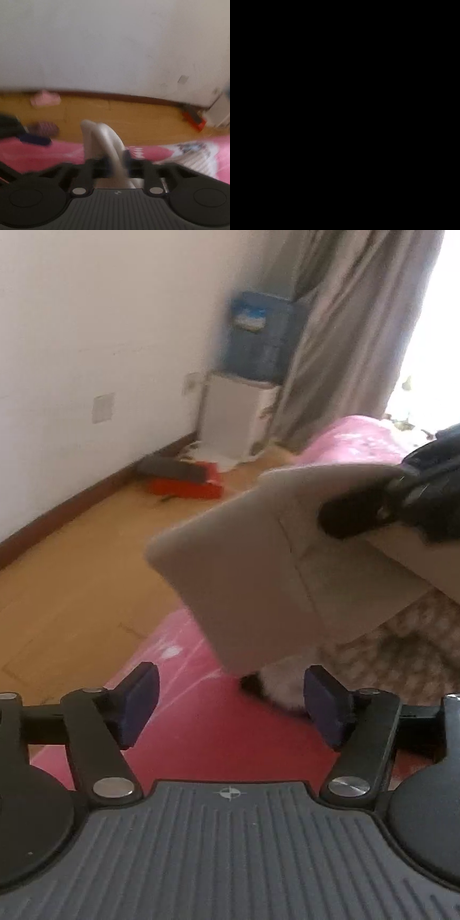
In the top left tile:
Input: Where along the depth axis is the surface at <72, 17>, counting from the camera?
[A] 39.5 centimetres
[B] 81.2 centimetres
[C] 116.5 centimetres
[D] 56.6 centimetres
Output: [D] 56.6 centimetres
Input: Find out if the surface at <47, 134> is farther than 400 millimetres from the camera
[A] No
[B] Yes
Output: [B] Yes
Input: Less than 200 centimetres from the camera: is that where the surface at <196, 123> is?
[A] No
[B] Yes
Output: [B] Yes
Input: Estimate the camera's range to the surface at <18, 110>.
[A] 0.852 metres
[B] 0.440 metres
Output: [A] 0.852 metres
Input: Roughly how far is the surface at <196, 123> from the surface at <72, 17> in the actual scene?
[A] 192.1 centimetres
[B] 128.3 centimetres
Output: [B] 128.3 centimetres
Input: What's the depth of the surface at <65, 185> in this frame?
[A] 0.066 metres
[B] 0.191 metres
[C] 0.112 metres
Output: [A] 0.066 metres
